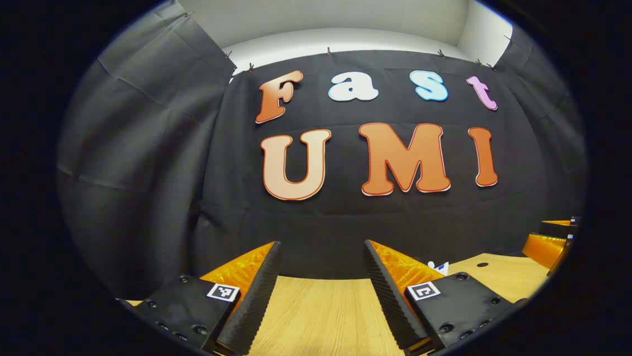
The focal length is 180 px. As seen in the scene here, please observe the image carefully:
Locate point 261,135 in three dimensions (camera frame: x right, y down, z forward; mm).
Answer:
(-245, -216, 754)

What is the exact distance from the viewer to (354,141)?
0.653 metres

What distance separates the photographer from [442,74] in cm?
64.0

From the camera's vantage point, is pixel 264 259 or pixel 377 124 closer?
pixel 264 259

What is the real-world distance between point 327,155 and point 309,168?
0.088 m

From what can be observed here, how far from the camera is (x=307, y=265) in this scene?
1.883 feet

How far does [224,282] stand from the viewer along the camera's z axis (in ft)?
0.237

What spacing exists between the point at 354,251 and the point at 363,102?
2.235 ft

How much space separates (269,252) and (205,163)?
0.731 metres

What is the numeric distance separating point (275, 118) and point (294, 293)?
800mm

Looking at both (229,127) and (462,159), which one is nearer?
(462,159)

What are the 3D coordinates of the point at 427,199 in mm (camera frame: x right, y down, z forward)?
(406, 95, 555)

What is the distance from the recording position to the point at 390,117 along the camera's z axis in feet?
2.140

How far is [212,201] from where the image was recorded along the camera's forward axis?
0.634m

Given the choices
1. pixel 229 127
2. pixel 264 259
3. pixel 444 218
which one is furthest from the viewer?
pixel 229 127

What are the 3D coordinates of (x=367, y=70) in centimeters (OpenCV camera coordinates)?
(26.7, -63.1, 74.0)

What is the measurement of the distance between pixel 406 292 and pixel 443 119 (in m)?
0.846

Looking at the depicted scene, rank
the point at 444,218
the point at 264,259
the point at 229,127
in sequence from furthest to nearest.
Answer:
the point at 229,127
the point at 444,218
the point at 264,259

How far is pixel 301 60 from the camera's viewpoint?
844 mm

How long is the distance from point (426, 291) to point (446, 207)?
657 mm

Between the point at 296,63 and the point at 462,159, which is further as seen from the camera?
the point at 296,63

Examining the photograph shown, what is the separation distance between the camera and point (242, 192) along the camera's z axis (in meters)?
0.694

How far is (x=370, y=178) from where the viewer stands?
0.610 meters
